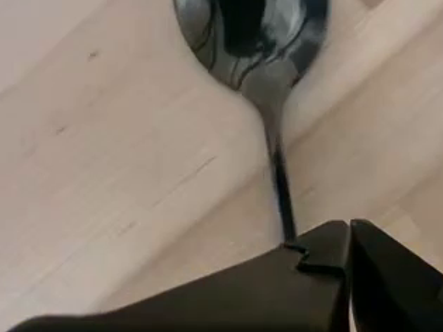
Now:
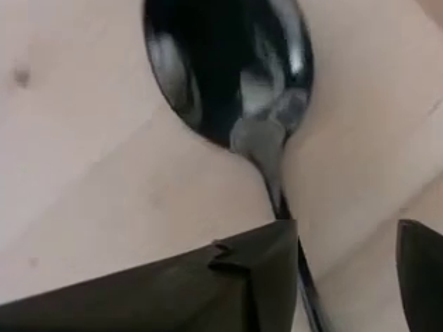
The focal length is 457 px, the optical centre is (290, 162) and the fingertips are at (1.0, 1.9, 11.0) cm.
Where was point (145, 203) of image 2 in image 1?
[50, 130]
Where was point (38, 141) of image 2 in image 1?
out of view
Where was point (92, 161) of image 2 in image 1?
[6, 84]
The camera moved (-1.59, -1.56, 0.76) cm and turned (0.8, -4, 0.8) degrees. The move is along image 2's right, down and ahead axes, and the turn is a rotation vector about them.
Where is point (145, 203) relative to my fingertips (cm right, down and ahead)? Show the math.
In image 1: (50, 130)
Lens distortion: small
Without the rotation = (50, 130) rotated by (-0.8, 4, -0.8) degrees = (89, 140)
Parallax in y = 140 − 203 = -63 px
Pixels from centre = 140 − 162 = -22 px
Depth = (focal length × move down − pixels from centre × move ahead) ÷ parallax = (457 × (-1.56) − (-22) × 0.76) ÷ (-63) = (-712.92 − (-16.72)) ÷ (-63) = -696.2 ÷ (-63) = 11.1 cm
Right of the camera = (x − centre x) × depth ÷ focal length = (145 − 290) × 11.1 ÷ 457 = -3.5 cm
Down from the camera = (y − centre y) × depth ÷ focal length = (203 − 162) × 11.1 ÷ 457 = 1.0 cm
From the fingertips = (right, down, depth) − fingertips = (-3.5, 1.0, 11.1) − (1.0, 1.9, 11.0) = (-4.5, -0.9, 0.1) cm
Is that point where the fingertips would close? maybe
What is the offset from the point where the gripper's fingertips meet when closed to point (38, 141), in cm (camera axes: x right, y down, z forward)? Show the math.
In image 1: out of view, so can't triangulate
Estimated depth ≈ 10.4 cm
Right of the camera = (x − centre x) × depth ÷ focal length = (38 − 290) × 10.4 ÷ 457 = -5.7 cm
Down from the camera = (y − centre y) × depth ÷ focal length = (141 − 162) × 10.4 ÷ 457 = -0.5 cm
From the fingertips = (right, down, depth) − fingertips = (-5.7, -0.5, 10.4) − (1.0, 1.9, 11.0) = (-6.7, -2.4, -0.6) cm
Is that point where the fingertips would close? no
